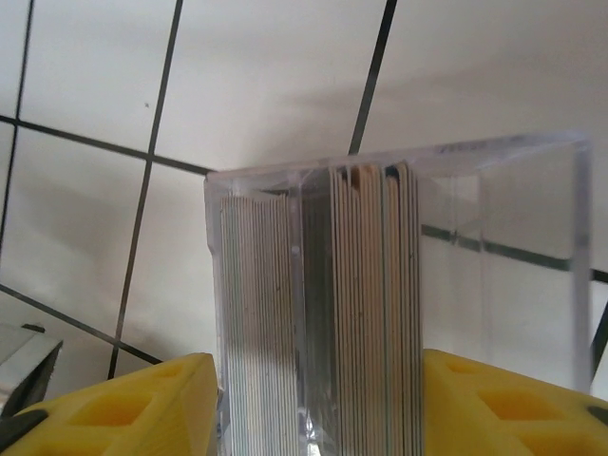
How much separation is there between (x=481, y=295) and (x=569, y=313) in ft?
0.093

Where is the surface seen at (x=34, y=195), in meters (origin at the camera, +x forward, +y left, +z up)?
(0.214, 0.155, 0.021)

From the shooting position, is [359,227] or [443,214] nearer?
[359,227]

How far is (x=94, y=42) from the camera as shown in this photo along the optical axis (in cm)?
19.3

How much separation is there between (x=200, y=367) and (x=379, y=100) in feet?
0.381

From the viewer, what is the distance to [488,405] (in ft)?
0.227

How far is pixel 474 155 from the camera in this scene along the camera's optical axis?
136 mm

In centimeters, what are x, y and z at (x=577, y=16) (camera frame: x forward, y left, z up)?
(12.4, -9.1, 7.2)

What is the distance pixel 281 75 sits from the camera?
0.524ft

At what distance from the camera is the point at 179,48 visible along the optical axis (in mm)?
176

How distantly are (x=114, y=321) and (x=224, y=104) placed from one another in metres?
0.127

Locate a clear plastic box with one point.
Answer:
(503,190)

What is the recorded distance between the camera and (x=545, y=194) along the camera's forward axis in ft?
0.424

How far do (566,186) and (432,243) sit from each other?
48 millimetres

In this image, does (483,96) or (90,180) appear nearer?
(483,96)

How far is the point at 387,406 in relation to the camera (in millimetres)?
85

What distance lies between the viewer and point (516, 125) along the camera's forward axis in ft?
0.430

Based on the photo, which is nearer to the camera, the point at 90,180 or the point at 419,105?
the point at 419,105
